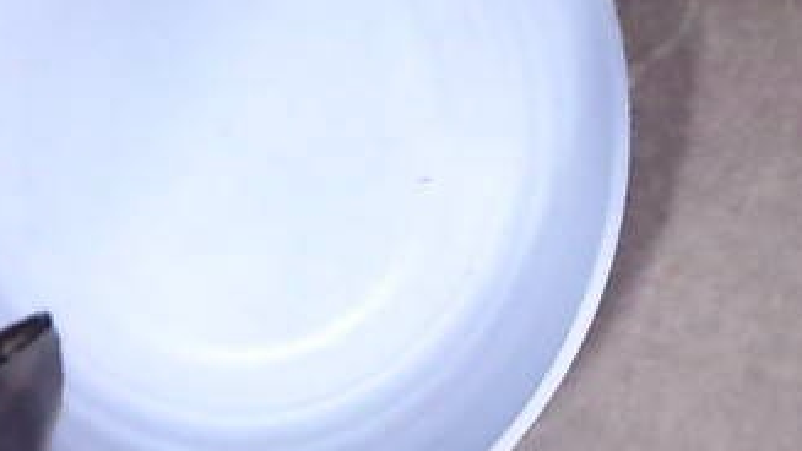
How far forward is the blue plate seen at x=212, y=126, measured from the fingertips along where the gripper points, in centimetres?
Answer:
Roughly 14.1 centimetres.
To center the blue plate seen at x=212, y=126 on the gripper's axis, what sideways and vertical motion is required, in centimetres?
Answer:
It's 6.2 centimetres to the left and 2.5 centimetres down in the gripper's frame.
